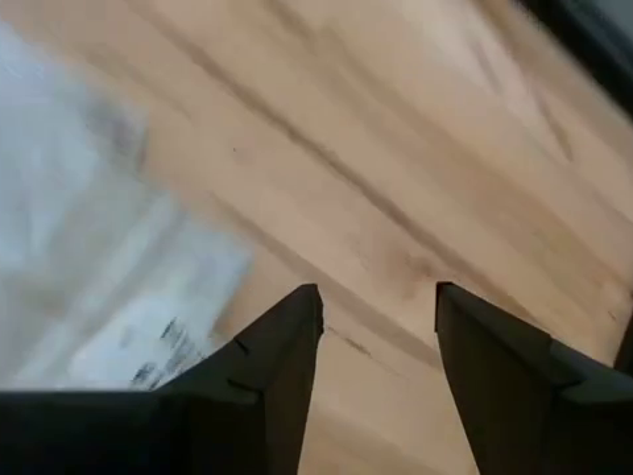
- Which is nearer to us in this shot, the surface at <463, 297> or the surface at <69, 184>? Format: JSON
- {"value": "surface at <463, 297>"}
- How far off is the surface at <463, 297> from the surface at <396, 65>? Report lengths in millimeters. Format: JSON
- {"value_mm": 144}
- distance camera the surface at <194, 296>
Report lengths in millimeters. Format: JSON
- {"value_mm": 162}
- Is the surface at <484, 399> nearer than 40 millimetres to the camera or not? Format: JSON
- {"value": false}
